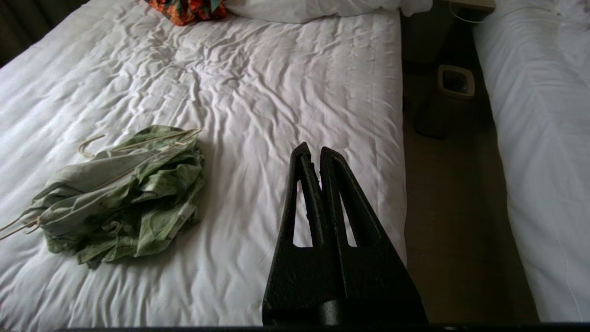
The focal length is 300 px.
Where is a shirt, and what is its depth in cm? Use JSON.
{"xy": [129, 198], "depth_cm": 54.8}
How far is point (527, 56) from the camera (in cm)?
109.1
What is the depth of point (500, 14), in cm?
134.6
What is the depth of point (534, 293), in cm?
82.7
